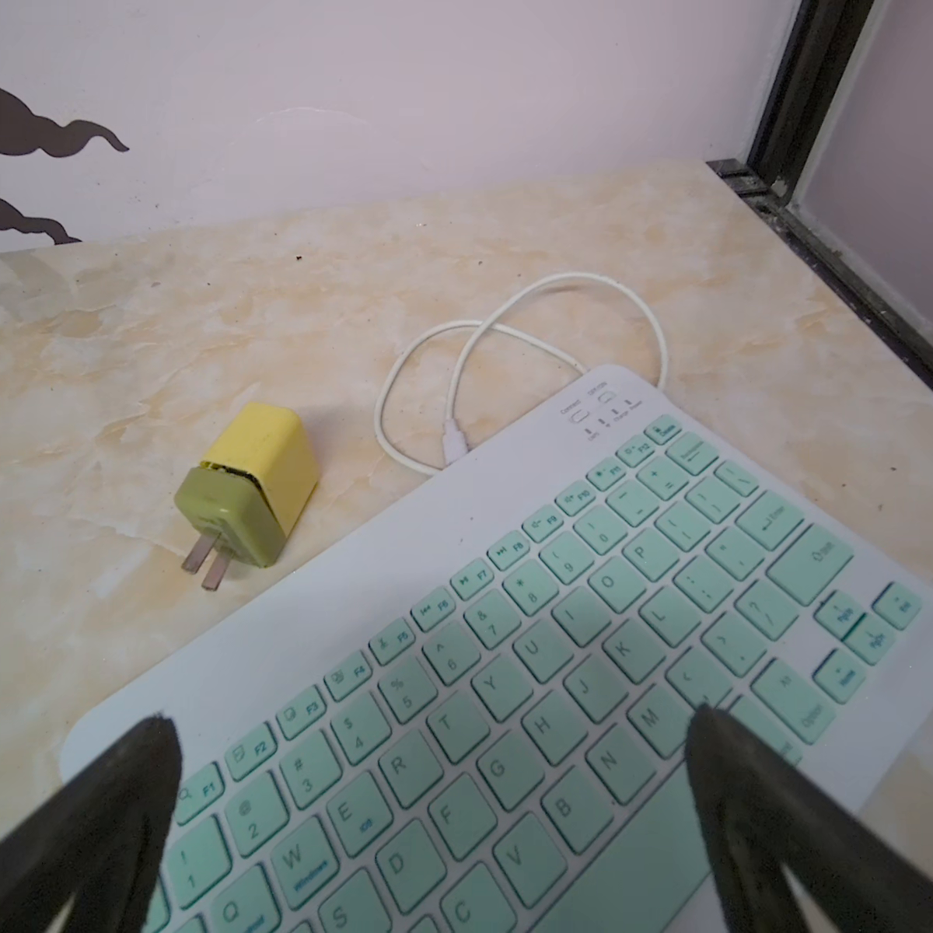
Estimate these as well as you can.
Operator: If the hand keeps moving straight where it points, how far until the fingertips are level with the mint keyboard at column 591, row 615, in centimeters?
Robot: 7.7 centimeters
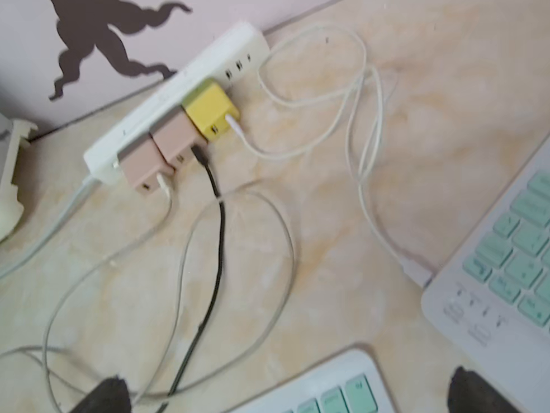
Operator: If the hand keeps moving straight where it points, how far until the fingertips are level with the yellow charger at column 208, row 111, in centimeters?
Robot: 31.1 centimeters
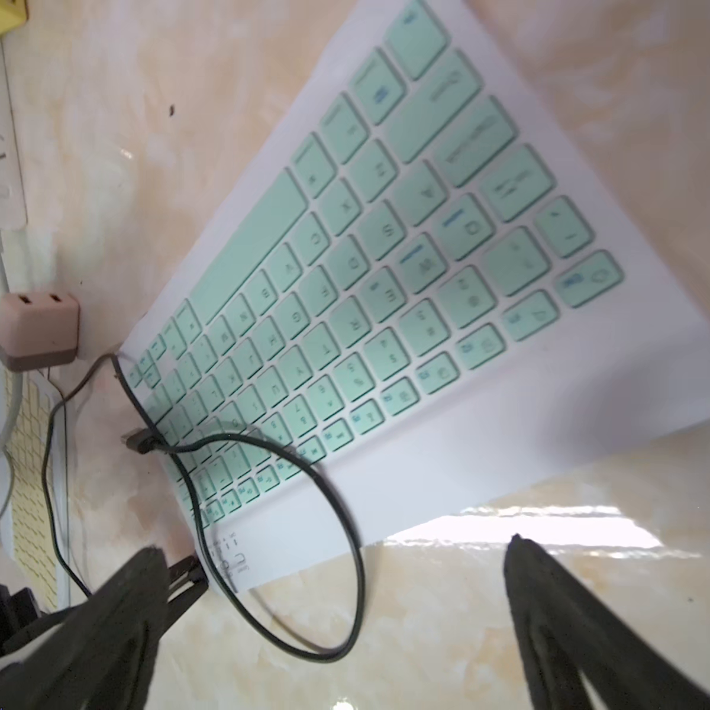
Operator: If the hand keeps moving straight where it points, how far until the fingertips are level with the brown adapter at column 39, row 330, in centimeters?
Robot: 17.6 centimeters
